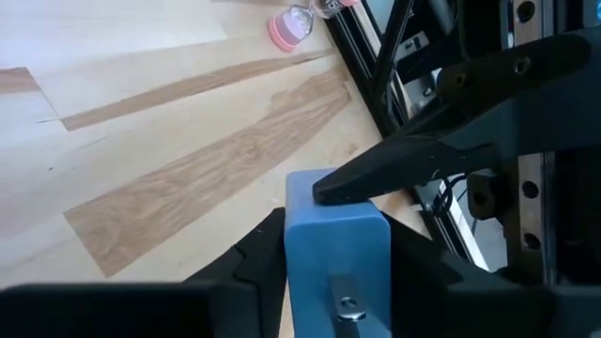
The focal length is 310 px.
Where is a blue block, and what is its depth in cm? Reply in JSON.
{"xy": [336, 236], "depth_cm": 7.8}
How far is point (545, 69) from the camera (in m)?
0.08
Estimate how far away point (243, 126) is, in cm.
28.9
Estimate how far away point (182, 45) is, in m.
0.26
